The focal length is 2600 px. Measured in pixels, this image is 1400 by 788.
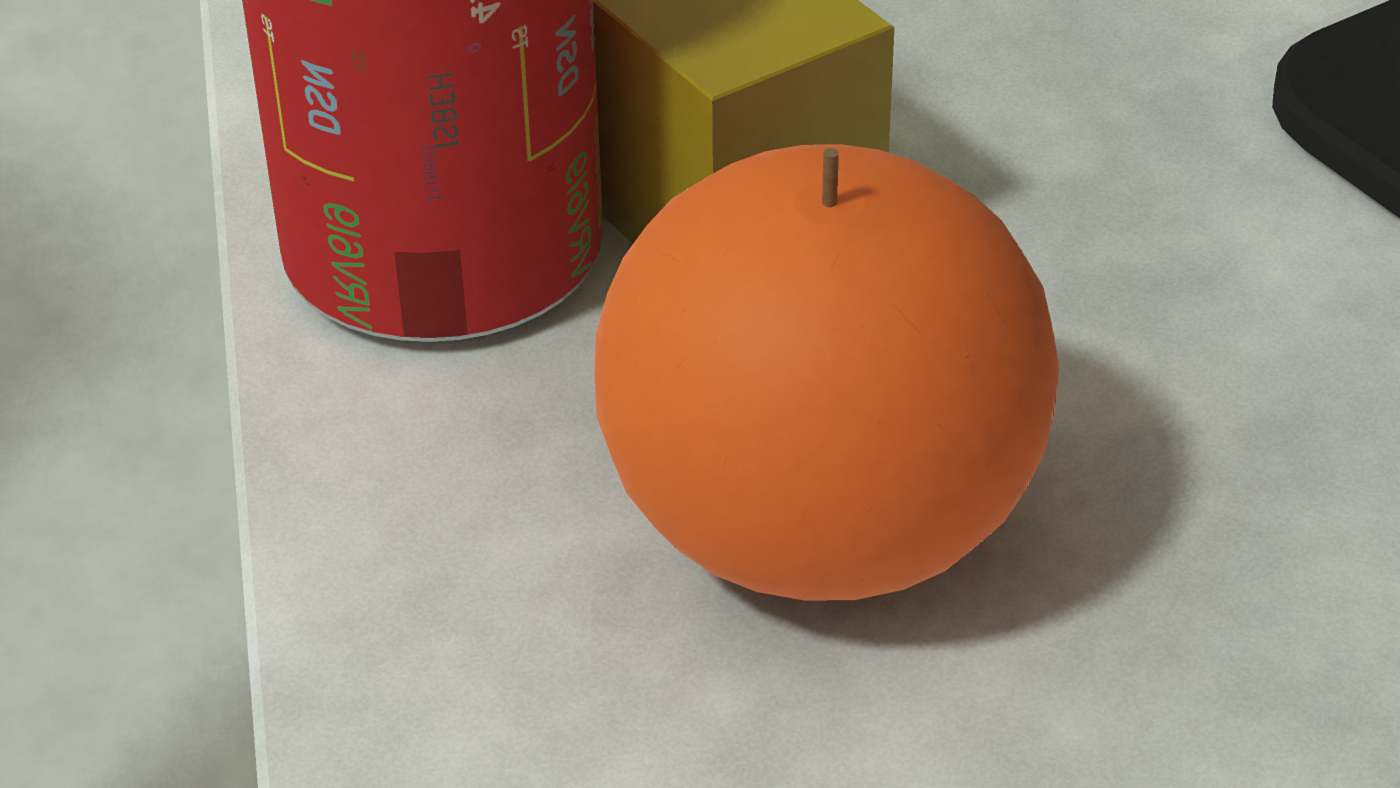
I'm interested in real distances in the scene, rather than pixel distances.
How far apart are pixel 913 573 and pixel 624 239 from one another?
13.2cm

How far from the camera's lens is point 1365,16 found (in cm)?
58.0

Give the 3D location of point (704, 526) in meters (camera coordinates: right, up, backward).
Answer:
(0.001, -0.022, -0.429)

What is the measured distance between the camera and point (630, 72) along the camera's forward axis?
1.664ft

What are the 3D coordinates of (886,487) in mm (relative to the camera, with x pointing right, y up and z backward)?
(30, -15, -417)

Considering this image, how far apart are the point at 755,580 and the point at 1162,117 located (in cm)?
18.6

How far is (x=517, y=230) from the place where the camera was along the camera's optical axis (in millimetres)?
498

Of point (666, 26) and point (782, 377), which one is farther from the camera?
point (666, 26)

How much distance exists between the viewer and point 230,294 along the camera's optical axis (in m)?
0.527

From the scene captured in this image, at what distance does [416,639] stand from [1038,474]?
0.394ft

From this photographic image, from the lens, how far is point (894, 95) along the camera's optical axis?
577 millimetres

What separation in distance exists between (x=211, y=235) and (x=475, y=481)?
109.1 centimetres

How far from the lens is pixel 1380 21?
578 mm

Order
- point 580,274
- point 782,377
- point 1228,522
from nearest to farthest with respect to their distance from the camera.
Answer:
point 782,377 → point 1228,522 → point 580,274

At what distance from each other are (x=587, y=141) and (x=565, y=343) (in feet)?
0.133

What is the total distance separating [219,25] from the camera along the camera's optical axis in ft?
1.970

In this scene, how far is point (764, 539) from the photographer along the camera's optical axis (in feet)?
1.393

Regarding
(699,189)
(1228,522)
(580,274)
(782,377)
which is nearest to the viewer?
(782,377)

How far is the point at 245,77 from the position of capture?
585 mm

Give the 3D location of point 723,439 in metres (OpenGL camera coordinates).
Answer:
(0.004, -0.007, -0.417)

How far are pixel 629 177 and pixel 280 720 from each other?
0.467ft

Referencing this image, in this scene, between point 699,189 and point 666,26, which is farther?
point 666,26
